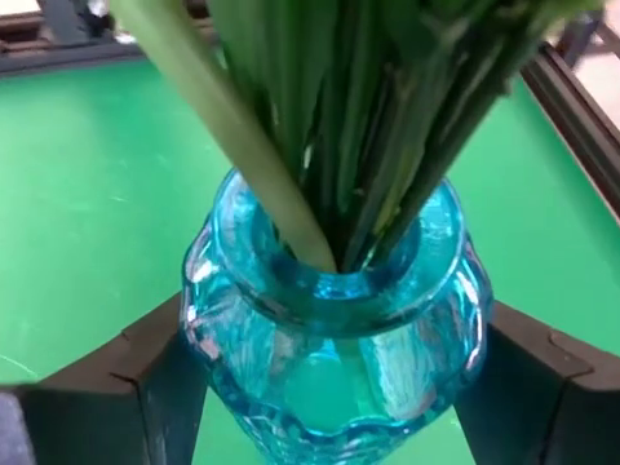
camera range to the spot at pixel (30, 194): 28 cm
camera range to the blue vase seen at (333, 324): 7 cm
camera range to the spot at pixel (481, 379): 8 cm
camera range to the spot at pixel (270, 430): 8 cm
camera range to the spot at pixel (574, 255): 26 cm
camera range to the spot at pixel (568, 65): 36 cm
